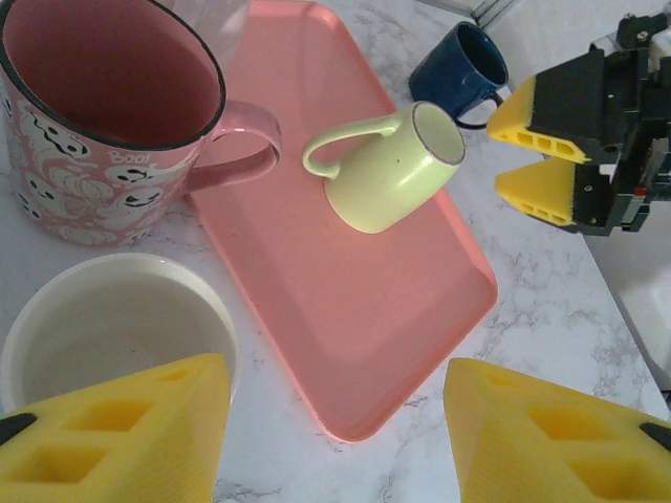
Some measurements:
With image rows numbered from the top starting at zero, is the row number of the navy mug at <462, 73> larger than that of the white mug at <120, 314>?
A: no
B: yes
A

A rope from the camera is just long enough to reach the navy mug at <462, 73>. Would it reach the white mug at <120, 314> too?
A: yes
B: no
A

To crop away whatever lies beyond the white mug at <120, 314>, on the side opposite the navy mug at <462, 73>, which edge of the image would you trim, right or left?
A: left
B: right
A

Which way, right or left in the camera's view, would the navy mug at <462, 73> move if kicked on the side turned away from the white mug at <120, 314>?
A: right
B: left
B

